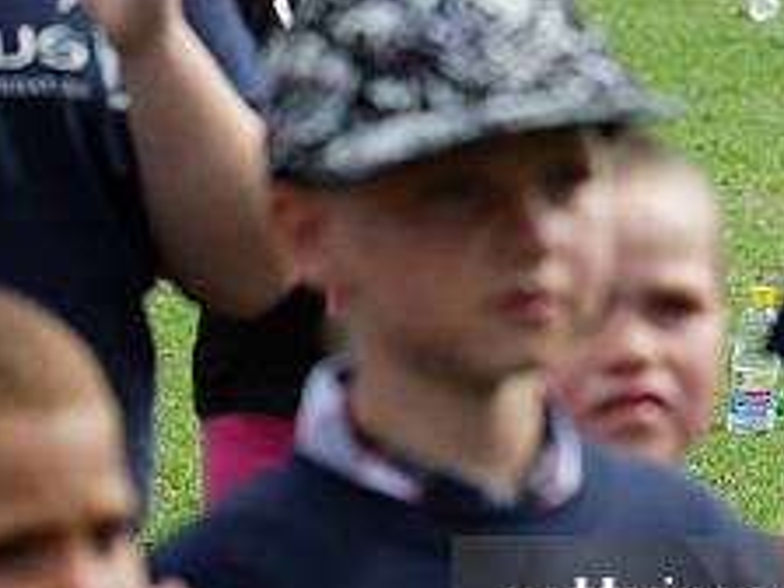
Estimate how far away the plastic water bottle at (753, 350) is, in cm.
1708.8
